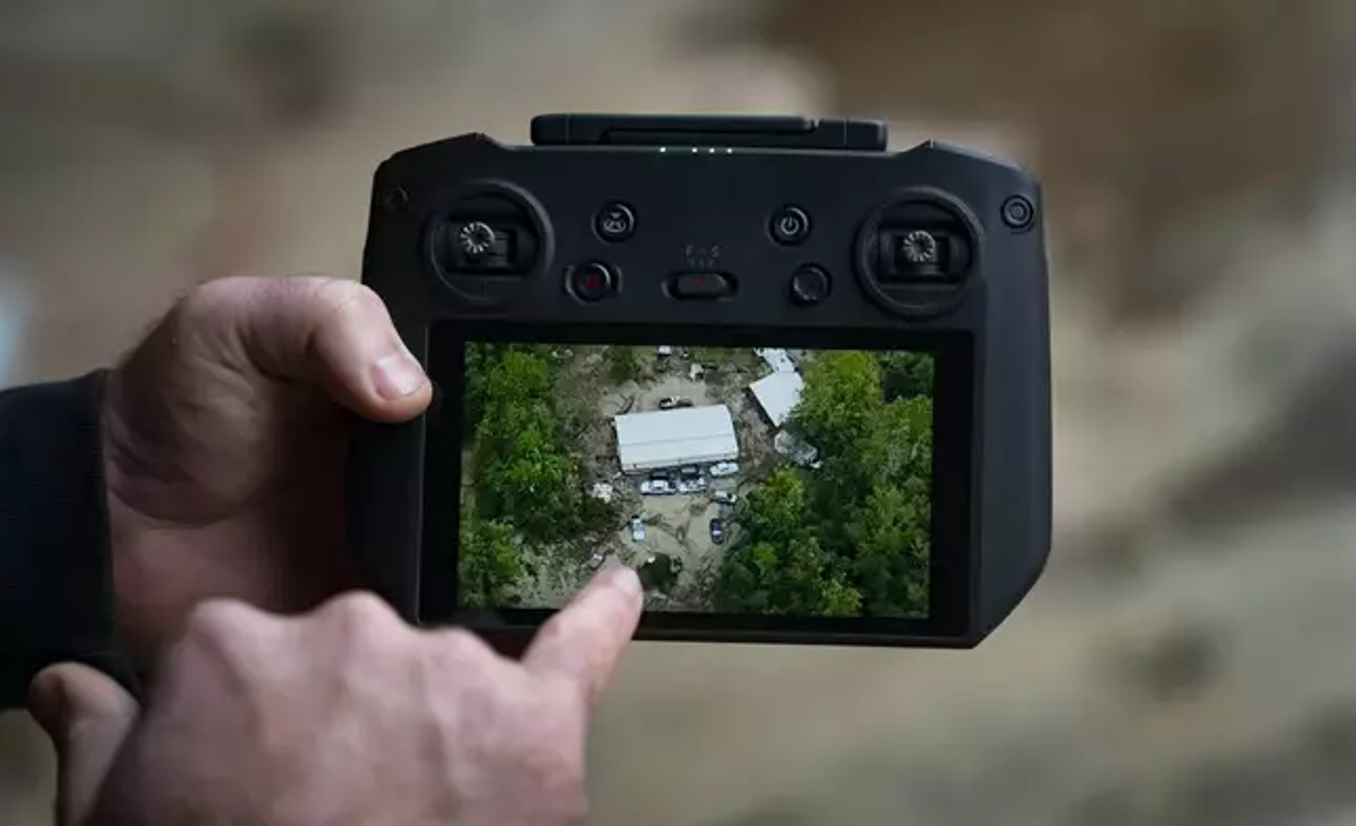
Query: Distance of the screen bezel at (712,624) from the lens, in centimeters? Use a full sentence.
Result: The screen bezel at (712,624) is at a depth of 61.5 centimeters.
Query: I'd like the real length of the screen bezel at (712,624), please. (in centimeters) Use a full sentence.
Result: Measured along its longest side, the screen bezel at (712,624) is about 14.2 centimeters.
